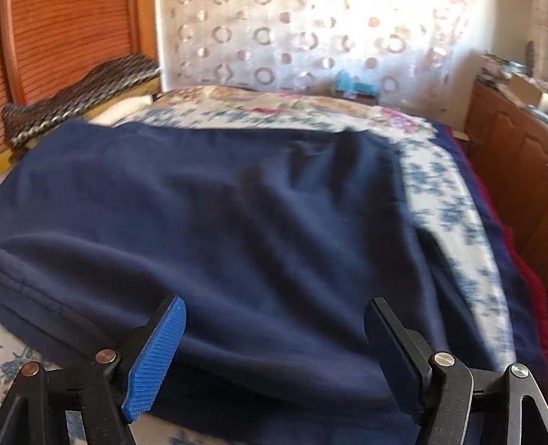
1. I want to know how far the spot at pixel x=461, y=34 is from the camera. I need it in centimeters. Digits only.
133.4
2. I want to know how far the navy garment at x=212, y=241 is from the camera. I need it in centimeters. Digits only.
20.8
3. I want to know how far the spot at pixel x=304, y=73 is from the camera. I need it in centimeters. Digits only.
187.2
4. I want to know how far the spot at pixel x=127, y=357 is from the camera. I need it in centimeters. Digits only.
6.9
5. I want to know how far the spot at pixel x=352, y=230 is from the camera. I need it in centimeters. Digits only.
21.2
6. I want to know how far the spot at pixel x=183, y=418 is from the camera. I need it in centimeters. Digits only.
11.6
